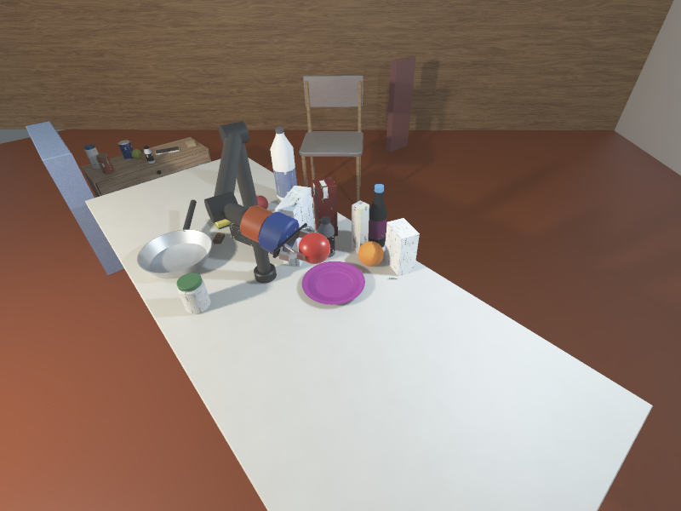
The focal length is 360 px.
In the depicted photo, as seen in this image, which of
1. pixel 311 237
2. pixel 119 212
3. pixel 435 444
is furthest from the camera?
pixel 119 212

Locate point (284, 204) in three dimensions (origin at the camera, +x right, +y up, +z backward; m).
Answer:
(-0.170, 0.154, -1.097)

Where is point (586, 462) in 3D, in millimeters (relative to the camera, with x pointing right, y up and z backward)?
(490, -412, -718)

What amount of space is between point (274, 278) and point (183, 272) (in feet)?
0.964

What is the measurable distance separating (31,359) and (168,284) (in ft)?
3.889

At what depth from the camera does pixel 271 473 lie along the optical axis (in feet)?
2.340

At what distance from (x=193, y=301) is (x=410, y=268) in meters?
0.660

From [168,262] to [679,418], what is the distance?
2.069 meters

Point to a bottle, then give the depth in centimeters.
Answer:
(283,164), 139.2 centimeters

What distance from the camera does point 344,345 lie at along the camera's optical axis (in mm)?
951

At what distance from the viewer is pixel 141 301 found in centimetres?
203.3

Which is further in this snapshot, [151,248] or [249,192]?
[151,248]

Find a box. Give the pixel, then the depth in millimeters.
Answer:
(401,246), 1082 millimeters

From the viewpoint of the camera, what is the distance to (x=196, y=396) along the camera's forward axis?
1.573 m

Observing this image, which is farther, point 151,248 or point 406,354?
point 151,248

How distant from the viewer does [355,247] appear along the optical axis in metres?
1.245

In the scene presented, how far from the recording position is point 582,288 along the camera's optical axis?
6.689ft

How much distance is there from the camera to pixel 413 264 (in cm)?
115.0

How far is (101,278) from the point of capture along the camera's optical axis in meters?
2.193
